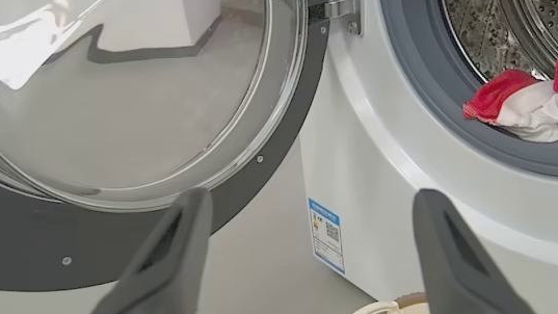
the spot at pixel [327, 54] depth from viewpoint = 56 cm.
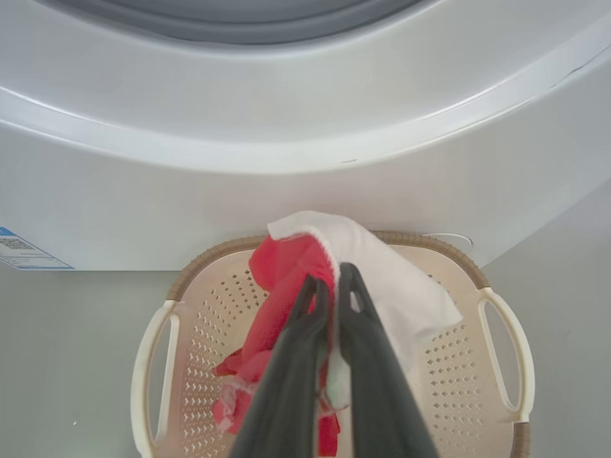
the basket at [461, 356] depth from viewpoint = 27 cm.
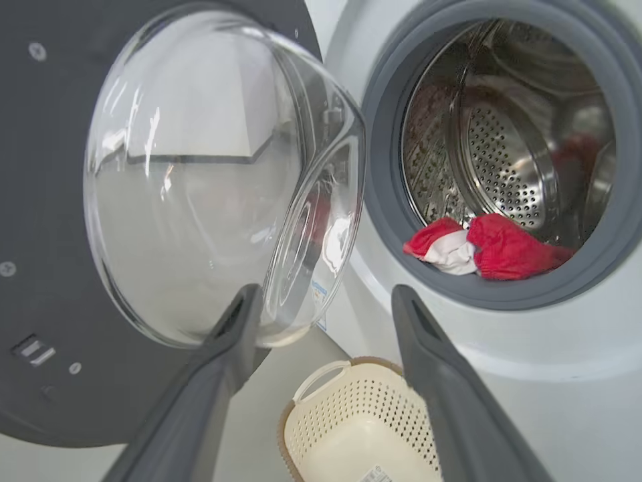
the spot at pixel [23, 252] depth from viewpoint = 16 cm.
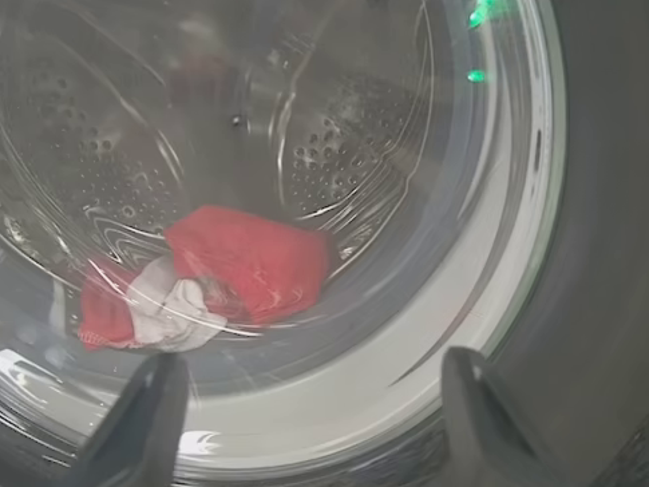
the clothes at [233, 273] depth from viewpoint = 40 cm.
